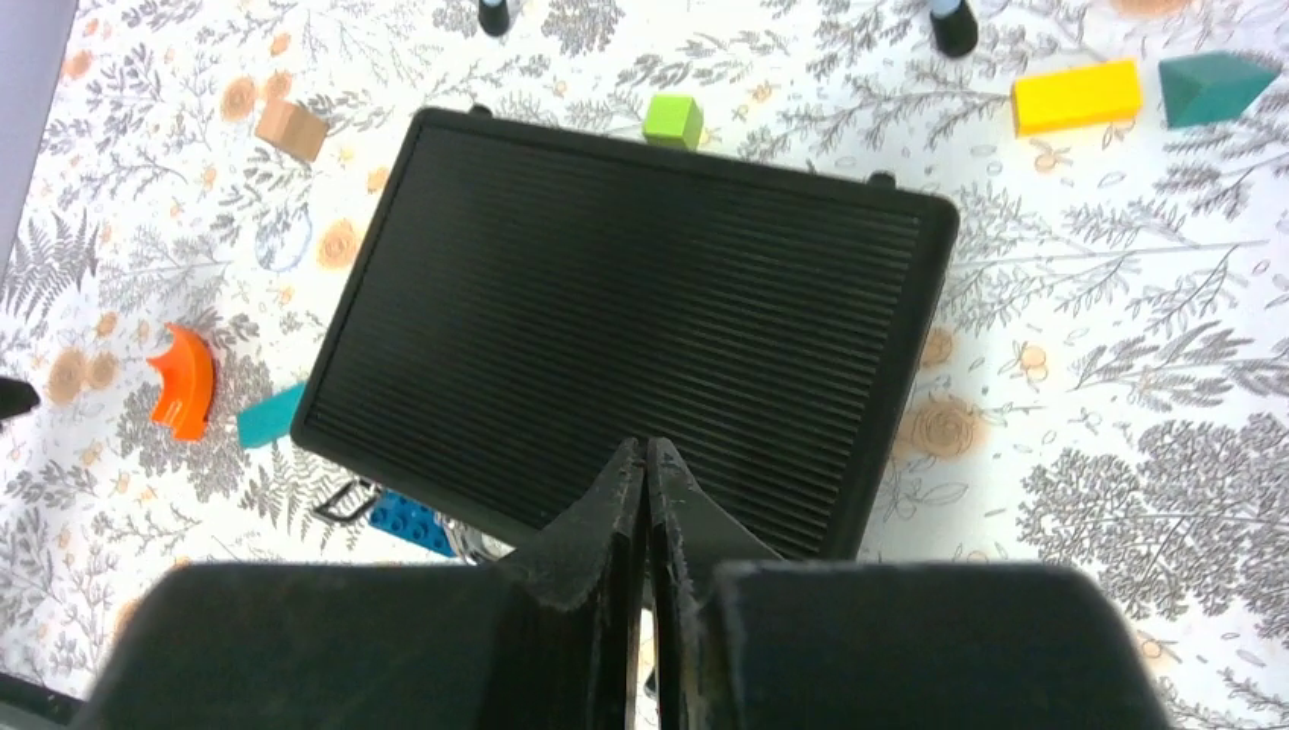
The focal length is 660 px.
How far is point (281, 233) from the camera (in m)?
0.473
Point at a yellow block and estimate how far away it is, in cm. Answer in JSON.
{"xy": [1076, 95], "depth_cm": 30.9}
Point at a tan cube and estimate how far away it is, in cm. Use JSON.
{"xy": [289, 130], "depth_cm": 45.5}
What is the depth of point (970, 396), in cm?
31.1
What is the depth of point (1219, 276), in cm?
28.7
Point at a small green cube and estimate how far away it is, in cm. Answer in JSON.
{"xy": [672, 117], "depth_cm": 36.1}
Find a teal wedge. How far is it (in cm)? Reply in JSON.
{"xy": [1216, 79], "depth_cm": 27.9}
